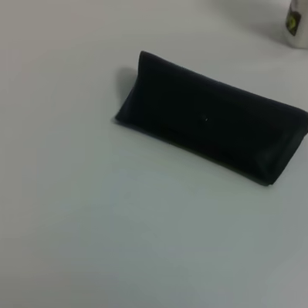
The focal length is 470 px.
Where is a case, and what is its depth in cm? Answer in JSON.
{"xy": [213, 116], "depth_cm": 39.8}
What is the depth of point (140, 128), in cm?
41.5
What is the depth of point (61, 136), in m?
0.409
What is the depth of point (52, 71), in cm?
44.8
